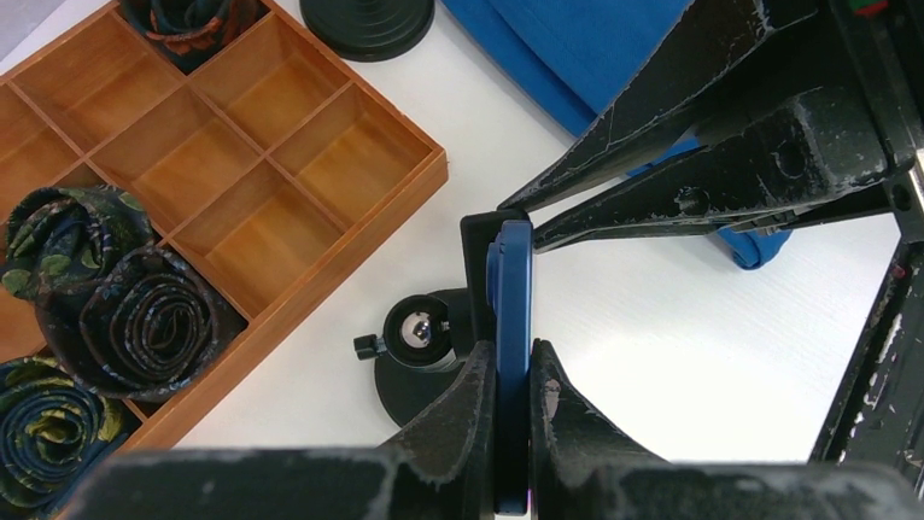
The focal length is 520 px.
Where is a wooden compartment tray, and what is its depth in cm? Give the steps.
Location: (279, 169)
Edge pixels: (39, 50), (301, 320)
Apparent size = sqrt((301 - 39)**2 + (320 - 50)**2) = 376 px
Real size ~ 26.5 cm
Depth = focal length * real size / apparent size = 520 * 26.5 / 376 = 36.6 cm
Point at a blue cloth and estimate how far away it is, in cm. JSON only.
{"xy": [569, 42], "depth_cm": 41.5}
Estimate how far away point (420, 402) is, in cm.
36.6
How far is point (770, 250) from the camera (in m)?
0.394
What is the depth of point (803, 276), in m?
0.423
